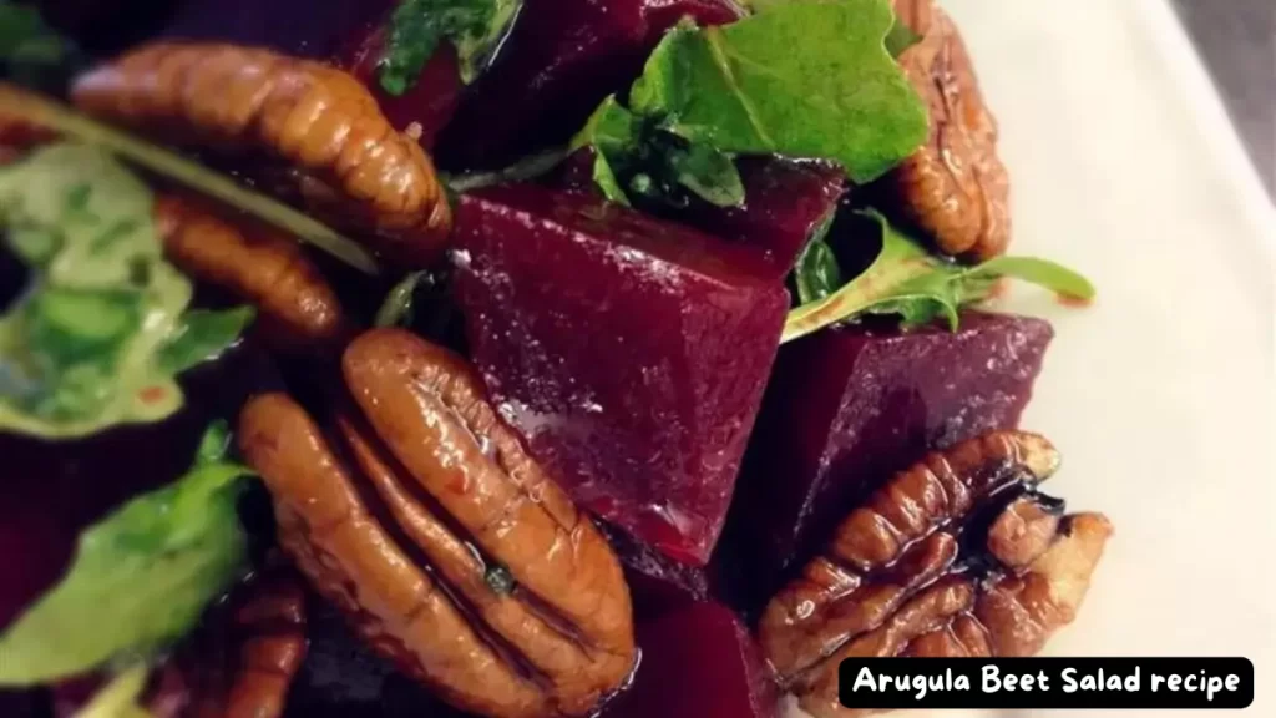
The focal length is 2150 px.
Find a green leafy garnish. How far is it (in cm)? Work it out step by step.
Pixel: (923, 286)
Edge pixels: (789, 313), (1087, 279)
Span in the image = √((1087 − 789)² + (313 − 279)²) = 300 px
Actual span ≈ 2.6 cm
Depth = focal length × actual span / span in the image = 2150 × 2.6 / 300 = 18.6 cm
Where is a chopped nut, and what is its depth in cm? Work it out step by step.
Pixel: (280, 130)
Edge pixels: (120, 57), (446, 203)
Span in the image = √((446 − 120)² + (203 − 57)²) = 357 px
Actual span ≈ 2.4 cm
Depth = focal length × actual span / span in the image = 2150 × 2.4 / 357 = 14.5 cm
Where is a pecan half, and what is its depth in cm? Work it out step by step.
Pixel: (445, 536)
Edge pixels: (280, 395), (602, 698)
Span in the image = √((602 − 280)² + (698 − 395)²) = 442 px
Actual span ≈ 3.1 cm
Depth = focal length × actual span / span in the image = 2150 × 3.1 / 442 = 15.1 cm
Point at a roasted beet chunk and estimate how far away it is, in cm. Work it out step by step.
Pixel: (622, 352)
Edge pixels: (501, 188), (727, 507)
Span in the image = √((727 − 501)² + (507 − 188)²) = 391 px
Actual span ≈ 2.8 cm
Depth = focal length × actual span / span in the image = 2150 × 2.8 / 391 = 15.4 cm
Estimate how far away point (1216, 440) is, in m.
0.198
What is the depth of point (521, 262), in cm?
15.5
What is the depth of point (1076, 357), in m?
0.204
